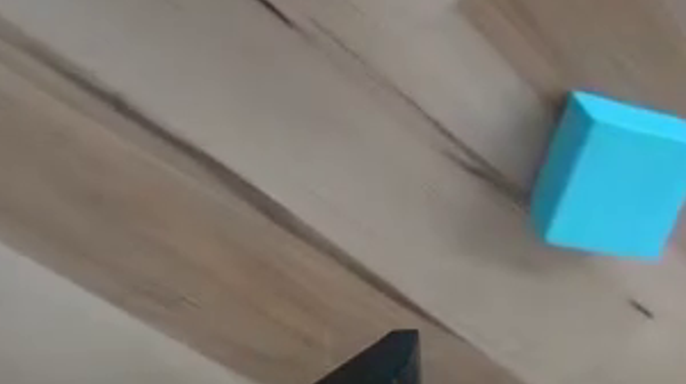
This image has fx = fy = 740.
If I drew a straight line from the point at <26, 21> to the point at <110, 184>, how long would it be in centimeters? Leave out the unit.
3.3
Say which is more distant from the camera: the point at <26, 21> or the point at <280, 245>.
point at <280, 245>
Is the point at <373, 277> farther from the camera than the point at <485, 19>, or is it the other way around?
point at <373, 277>
